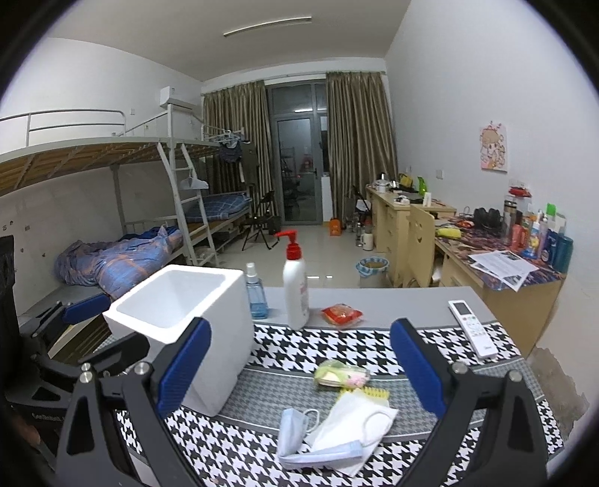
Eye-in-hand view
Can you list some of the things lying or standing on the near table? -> White bin, bottles, face masks, remote control, small packets
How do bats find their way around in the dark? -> Most bats make high-pitched sounds and listen for the echoes.
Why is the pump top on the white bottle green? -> The pump top on the white bottle is red, not green.
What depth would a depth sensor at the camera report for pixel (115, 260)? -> Around 1.15 m.
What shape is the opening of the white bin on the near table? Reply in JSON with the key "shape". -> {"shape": "rectangular"}
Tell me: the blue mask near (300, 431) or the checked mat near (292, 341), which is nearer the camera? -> The blue mask.
